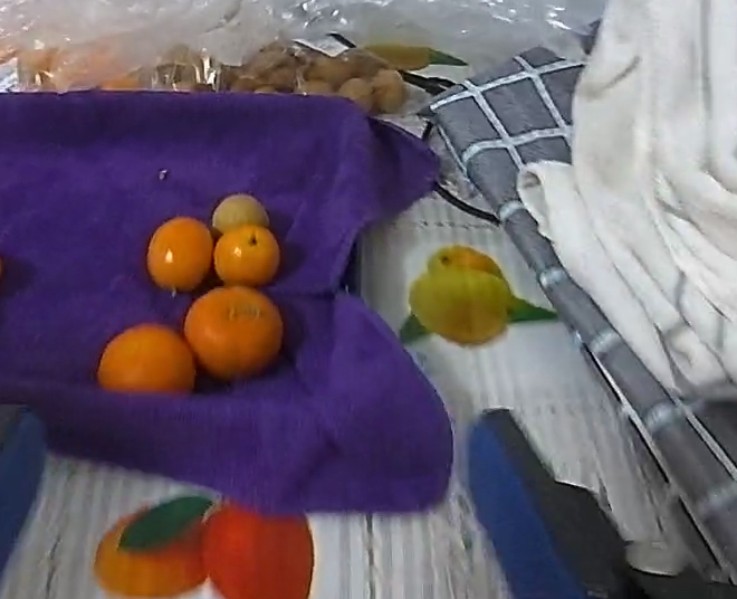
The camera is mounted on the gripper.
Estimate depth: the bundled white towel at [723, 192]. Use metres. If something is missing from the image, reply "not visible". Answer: 0.264
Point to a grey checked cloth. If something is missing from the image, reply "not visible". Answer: [723, 438]
